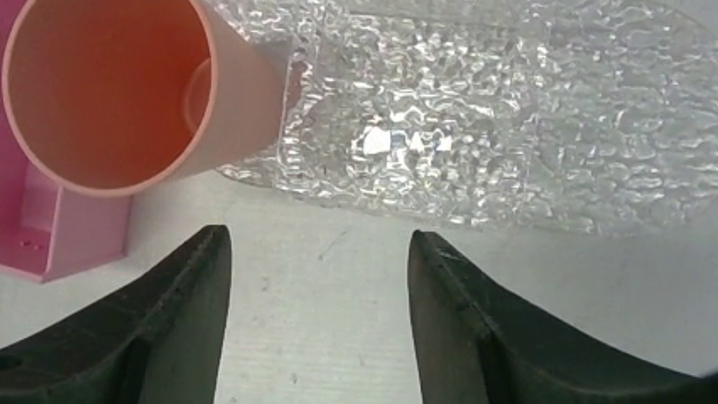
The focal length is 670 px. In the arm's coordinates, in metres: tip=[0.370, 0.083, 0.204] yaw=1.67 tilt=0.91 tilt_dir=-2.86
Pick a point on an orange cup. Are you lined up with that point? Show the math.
Orange cup: pixel (114, 97)
Spot straight below the gripper: (409, 207)
Error right in the picture ≈ -0.129 m
Error up in the picture ≈ 0.051 m
Picture right, in the arm's axes = (cos(yaw), sin(yaw)) = (cos(1.67), sin(1.67)) = (-0.099, 0.995)
Picture up, in the arm's axes = (-sin(yaw), cos(yaw)) = (-0.995, -0.099)
Move = error right * picture right + error up * picture up = -0.129 * (-0.099, 0.995) + 0.051 * (-0.995, -0.099) = (-0.038, -0.133) m
Goal = tip + move = (0.370, 0.083) + (-0.038, -0.133) = (0.332, -0.050) m
Distance to move = sqrt((-0.038)^2 + (-0.133)^2) = 0.138 m
Lined up (within 0.02 m)? 0.138 >= 0.02, so no
